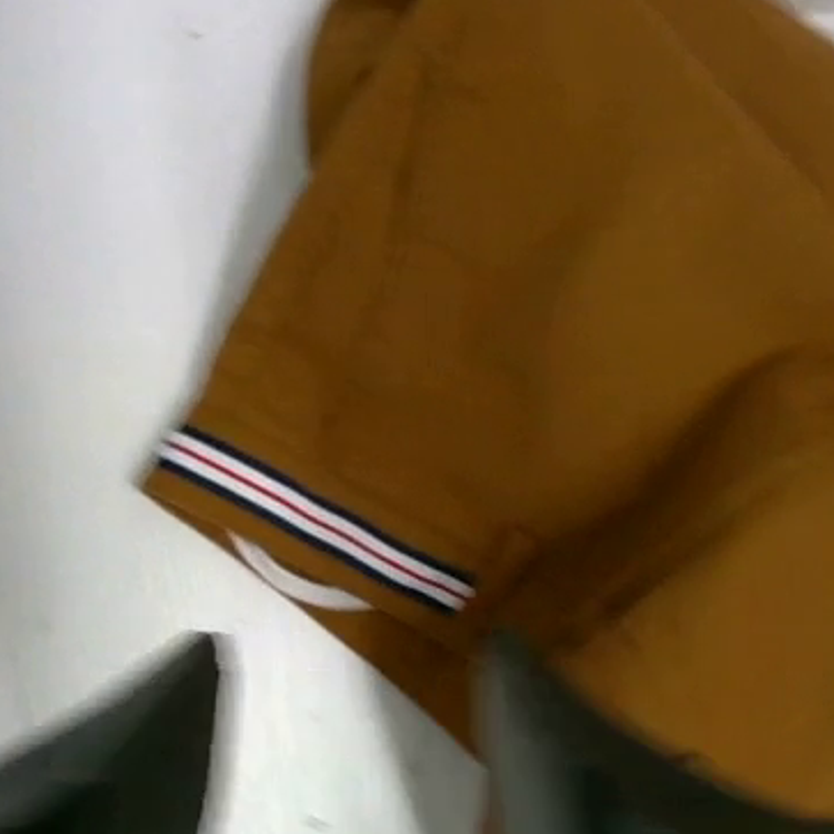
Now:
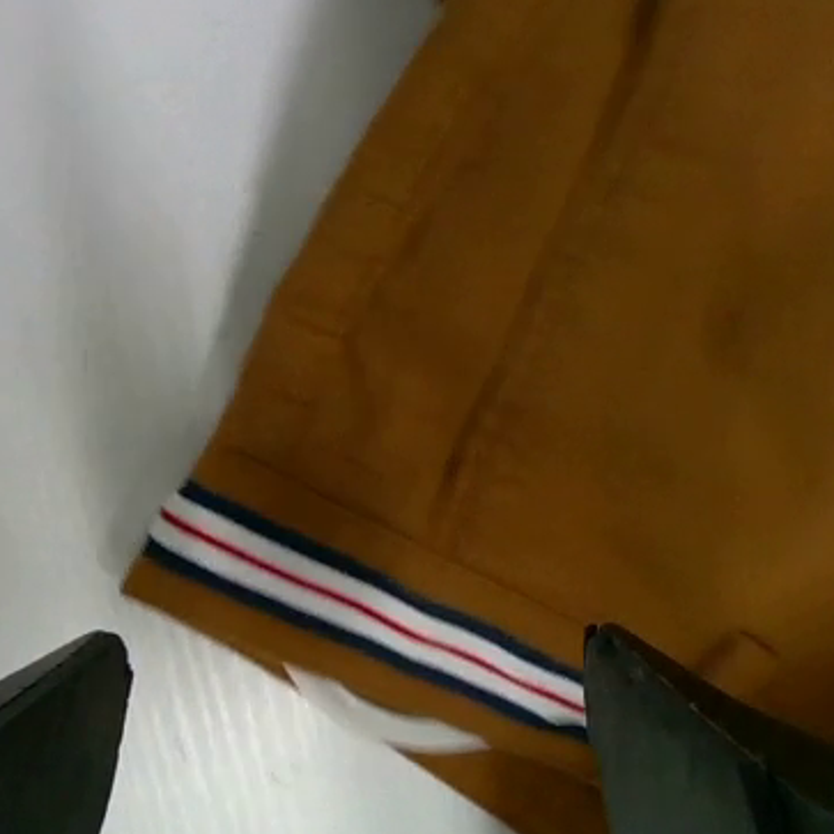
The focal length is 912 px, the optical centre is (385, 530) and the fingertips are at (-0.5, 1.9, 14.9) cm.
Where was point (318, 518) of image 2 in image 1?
[253, 445]
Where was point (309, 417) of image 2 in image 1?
[248, 389]
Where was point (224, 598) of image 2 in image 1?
[199, 488]
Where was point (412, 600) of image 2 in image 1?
[310, 497]
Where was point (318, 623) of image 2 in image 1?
[253, 507]
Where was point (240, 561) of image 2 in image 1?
[209, 467]
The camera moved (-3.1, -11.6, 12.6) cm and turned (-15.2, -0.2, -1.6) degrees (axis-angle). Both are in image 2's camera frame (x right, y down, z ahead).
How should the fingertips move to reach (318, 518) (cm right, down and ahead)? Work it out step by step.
Same point in image 1: (253, 445)
Lens distortion: small
Corrected for the turn = (253, 445) rotated by (15.2, 0.2, 1.6) degrees = (254, 185)
Parallax in y = 185 − 518 = -333 px
Pixels from centre = 185 − 530 = -345 px
Depth = (focal length × move down − pixels from centre × move ahead) ÷ parallax = (912 × (-11.6) − (-345) × 12.6) ÷ (-333) = (-10579.2 − (-4347)) ÷ (-333) = -6232.2 ÷ (-333) = 18.7 cm
Right of the camera = (x − centre x) × depth ÷ focal length = (318 − 385) × 18.7 ÷ 912 = -1.4 cm
Down from the camera = (y − centre y) × depth ÷ focal length = (518 − 530) × 18.7 ÷ 912 = -0.2 cm
From the fingertips = (right, down, depth) − fingertips = (-1.4, -0.2, 18.7) − (-0.5, 1.9, 14.9) = (-0.9, -2.1, 3.8) cm
If I closed now, would that point be between the fingertips? no
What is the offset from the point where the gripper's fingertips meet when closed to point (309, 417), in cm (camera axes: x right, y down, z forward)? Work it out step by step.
Same point in image 1: (248, 389)
Lens distortion: small
Corrected for the turn = (248, 389) rotated by (15.2, 0.2, 1.6) degrees = (248, 120)
Parallax in y = 120 − 417 = -297 px
Pixels from centre = 120 − 530 = -410 px
Depth = (focal length × move down − pixels from centre × move ahead) ÷ parallax = (912 × (-11.6) − (-410) × 12.6) ÷ (-297) = (-10579.2 − (-5166)) ÷ (-297) = -5413.2 ÷ (-297) = 18.2 cm
Right of the camera = (x − centre x) × depth ÷ focal length = (309 − 385) × 18.2 ÷ 912 = -1.5 cm
Down from the camera = (y − centre y) × depth ÷ focal length = (417 − 530) × 18.2 ÷ 912 = -2.3 cm
From the fingertips = (right, down, depth) − fingertips = (-1.5, -2.3, 18.2) − (-0.5, 1.9, 14.9) = (-1.0, -4.2, 3.3) cm
If I closed now, would that point be between the fingertips? no
